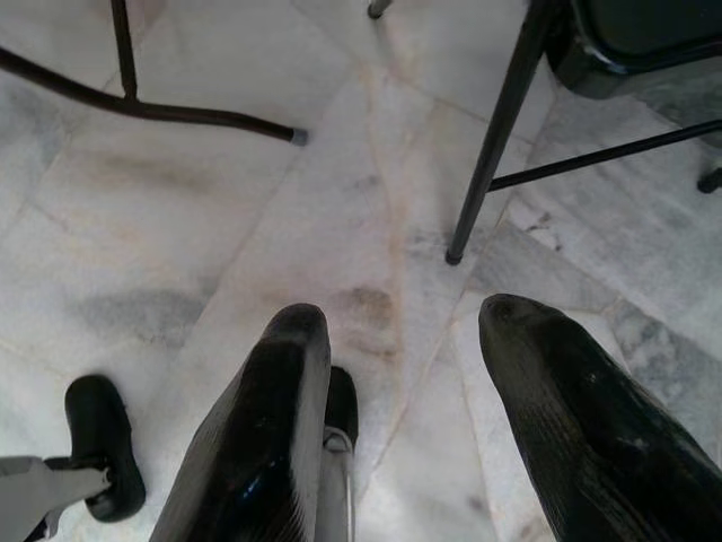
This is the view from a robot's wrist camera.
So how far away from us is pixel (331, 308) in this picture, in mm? 658mm
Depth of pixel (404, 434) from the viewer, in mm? 631mm
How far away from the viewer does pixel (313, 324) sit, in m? 0.087m
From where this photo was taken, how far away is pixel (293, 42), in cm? 71.9cm
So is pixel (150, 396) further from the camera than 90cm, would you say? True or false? false
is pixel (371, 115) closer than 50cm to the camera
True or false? false
